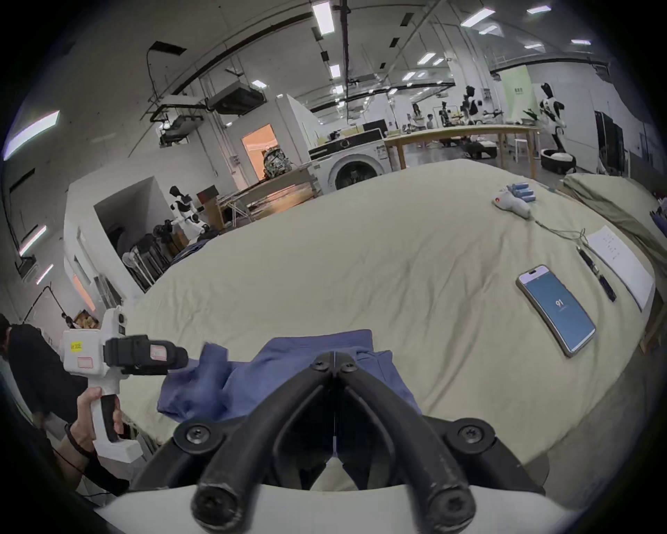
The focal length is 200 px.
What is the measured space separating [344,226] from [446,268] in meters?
0.35

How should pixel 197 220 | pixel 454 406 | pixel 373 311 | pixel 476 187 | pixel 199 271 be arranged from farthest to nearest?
pixel 197 220 > pixel 199 271 > pixel 476 187 > pixel 373 311 > pixel 454 406

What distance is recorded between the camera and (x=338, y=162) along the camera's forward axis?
54.93 inches

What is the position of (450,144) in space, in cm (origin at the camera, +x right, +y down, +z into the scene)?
(362.2, -381.0, 464.7)

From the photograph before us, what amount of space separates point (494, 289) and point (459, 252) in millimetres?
109

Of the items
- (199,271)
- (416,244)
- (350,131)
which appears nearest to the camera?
(416,244)

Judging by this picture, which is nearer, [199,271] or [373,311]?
[373,311]

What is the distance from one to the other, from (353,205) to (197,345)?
67.7 centimetres

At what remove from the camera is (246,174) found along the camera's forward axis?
232.36 inches

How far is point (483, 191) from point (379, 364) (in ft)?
2.02

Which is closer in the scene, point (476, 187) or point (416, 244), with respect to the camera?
point (416, 244)

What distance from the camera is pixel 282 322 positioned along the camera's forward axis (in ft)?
1.12

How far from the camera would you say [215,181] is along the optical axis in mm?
5346

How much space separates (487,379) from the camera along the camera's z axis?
0.15 metres

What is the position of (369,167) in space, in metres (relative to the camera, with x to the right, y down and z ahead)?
(0.288, -0.788, 1.426)

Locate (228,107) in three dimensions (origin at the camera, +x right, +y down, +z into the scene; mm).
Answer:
(-2892, -4390, 3746)

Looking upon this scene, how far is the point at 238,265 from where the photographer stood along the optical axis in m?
0.64

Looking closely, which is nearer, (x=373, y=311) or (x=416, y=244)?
(x=373, y=311)

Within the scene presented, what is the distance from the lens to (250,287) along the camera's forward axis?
48.5 cm

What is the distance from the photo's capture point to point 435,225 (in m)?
0.42

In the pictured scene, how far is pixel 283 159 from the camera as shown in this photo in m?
1.60

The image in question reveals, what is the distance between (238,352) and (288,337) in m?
0.11

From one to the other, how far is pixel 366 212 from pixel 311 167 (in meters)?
1.06
